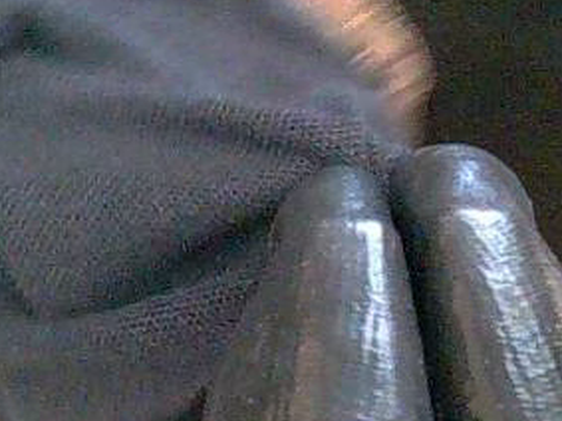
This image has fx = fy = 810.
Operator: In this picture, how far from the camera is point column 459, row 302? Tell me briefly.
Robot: From the lens, point column 459, row 302 is about 0.064 metres away.
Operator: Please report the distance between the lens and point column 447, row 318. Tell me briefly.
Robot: Point column 447, row 318 sits 0.064 metres from the camera.
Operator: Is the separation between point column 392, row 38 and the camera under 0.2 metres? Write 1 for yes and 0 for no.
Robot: 0
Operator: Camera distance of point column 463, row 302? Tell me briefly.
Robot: The camera sees point column 463, row 302 at a depth of 0.064 metres.
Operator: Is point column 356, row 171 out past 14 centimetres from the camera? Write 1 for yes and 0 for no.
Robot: 0
